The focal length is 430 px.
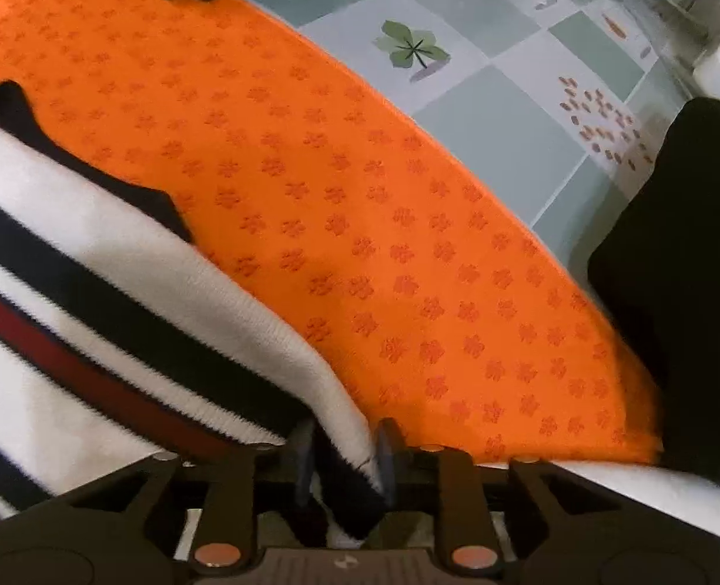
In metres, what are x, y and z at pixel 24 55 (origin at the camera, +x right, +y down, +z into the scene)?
(-0.231, -0.173, 0.205)

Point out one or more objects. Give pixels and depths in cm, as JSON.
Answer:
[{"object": "tiled tabletop", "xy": [508, 104], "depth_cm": 27.2}, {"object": "cream garment", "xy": [135, 247], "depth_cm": 14.2}]

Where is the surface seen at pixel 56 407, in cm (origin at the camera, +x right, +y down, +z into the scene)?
(-10.8, 3.9, 12.5)

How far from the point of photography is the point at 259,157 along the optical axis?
0.215m

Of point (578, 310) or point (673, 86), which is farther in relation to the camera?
point (673, 86)

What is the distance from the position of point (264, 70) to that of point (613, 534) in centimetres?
26.6

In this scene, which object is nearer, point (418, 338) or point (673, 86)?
point (418, 338)

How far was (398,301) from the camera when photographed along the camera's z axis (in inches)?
8.18

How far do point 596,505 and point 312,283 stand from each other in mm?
157

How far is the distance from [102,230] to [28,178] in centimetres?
4.2

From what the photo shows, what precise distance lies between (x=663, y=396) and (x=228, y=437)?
259 mm

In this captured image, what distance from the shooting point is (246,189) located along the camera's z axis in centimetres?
20.8

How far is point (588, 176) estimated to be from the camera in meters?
0.270

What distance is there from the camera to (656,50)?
0.380 m

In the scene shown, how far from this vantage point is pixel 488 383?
205mm

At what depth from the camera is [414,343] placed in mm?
203

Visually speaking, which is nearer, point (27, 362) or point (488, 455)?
point (27, 362)

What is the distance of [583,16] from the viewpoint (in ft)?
1.151
